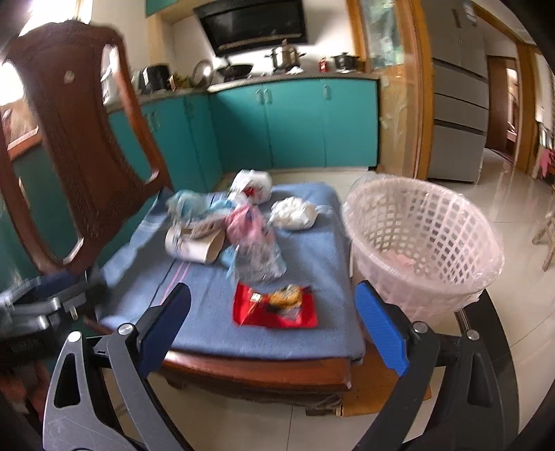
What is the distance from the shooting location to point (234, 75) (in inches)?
55.28

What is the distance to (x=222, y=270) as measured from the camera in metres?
0.303

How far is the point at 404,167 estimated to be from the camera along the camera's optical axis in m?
1.062

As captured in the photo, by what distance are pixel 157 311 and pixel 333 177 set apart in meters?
1.607

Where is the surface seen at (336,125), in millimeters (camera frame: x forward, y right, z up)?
(1414, 456, 736)

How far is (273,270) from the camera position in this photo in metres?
0.266

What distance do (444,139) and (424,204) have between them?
138.4 cm

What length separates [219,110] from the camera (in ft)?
4.698

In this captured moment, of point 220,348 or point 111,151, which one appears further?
point 111,151

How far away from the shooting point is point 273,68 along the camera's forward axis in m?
1.454

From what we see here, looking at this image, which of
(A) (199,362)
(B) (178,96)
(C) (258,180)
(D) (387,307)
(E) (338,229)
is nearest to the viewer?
(D) (387,307)

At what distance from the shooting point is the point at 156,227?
0.442m

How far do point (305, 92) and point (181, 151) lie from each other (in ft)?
3.080

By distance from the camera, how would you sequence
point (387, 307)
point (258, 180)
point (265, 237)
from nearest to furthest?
point (387, 307) → point (265, 237) → point (258, 180)

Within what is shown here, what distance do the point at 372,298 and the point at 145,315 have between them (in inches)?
4.17

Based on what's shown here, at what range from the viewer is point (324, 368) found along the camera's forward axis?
0.171 metres

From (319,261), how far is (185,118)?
4.082 ft

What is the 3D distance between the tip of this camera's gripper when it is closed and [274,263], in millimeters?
140

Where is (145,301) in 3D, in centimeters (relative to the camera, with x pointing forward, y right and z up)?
(26.4, -19.3, -11.4)

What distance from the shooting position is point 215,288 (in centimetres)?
27.5

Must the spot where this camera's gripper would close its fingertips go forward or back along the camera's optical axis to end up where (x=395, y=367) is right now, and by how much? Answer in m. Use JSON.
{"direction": "back", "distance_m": 0.069}

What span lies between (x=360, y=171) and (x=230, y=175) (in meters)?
1.074

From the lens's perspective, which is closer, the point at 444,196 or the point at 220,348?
the point at 220,348

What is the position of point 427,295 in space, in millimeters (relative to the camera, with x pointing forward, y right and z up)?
(192, 177, -82)

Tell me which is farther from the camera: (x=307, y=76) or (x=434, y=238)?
(x=307, y=76)

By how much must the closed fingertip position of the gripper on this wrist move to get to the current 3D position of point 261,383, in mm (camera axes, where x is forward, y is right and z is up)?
(41, -14, -120)

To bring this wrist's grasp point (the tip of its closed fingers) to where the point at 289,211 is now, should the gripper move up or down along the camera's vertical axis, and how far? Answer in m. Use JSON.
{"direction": "up", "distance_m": 0.058}
